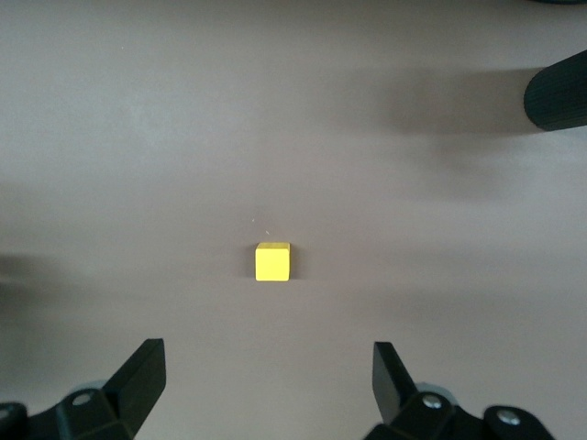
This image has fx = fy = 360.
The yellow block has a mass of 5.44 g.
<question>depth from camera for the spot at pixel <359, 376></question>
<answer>~608 millimeters</answer>
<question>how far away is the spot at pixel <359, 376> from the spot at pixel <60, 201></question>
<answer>~581 millimeters</answer>
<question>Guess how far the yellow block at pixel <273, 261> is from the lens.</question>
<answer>~531 millimeters</answer>
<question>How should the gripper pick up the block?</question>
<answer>Center the fingers around it and close them gently on two opposite sides.</answer>
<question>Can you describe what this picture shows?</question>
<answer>A small yellow block sits on a plain greyish surface, with two black gripper fingers at the bottom and a dark rounded object at the upper right.</answer>
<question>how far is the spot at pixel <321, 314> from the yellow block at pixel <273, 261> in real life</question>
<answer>~138 millimeters</answer>
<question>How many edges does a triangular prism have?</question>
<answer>Nine edges</answer>
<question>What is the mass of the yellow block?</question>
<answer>5.44 g</answer>
